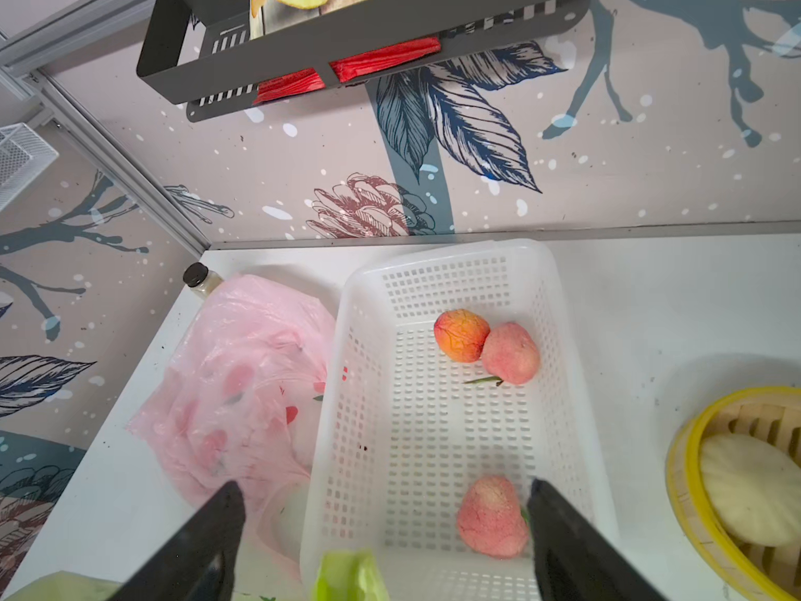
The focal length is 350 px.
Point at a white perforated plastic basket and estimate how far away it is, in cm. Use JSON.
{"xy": [417, 432], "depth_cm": 44.6}
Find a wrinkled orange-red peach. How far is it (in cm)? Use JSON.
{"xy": [493, 530], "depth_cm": 31.7}
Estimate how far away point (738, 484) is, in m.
0.280
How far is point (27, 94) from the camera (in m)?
0.578
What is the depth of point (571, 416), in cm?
31.9
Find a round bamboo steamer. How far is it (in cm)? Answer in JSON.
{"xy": [782, 584], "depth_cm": 27.3}
